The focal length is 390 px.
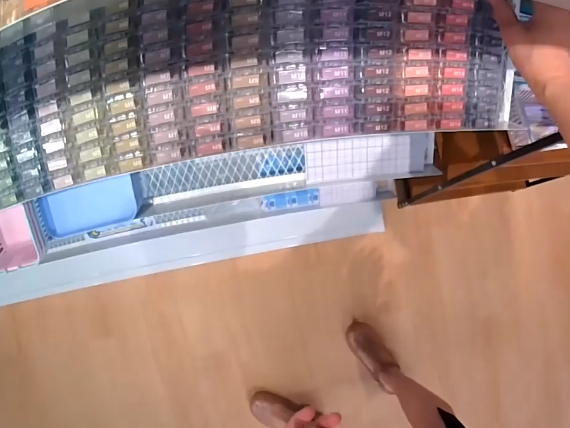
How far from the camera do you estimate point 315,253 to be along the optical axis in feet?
3.750

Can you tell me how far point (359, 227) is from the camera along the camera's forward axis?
1142 mm

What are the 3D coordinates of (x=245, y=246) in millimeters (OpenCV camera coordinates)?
(-115, 89, 1119)

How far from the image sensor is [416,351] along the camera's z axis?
1.117m

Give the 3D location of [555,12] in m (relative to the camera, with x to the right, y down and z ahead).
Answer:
(0.229, -0.200, 0.262)

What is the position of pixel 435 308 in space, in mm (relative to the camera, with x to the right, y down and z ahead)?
(471, 302, 1144)

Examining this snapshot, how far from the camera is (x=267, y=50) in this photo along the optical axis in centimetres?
36.0

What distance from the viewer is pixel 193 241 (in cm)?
113.0

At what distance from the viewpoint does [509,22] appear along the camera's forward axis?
30.5 cm

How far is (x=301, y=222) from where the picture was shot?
1.109 metres

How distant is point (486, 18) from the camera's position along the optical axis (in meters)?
0.352

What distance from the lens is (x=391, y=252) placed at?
1156 millimetres

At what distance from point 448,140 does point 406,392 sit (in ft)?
2.083

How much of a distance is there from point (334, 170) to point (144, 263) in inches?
28.30

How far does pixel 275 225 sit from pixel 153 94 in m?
0.769
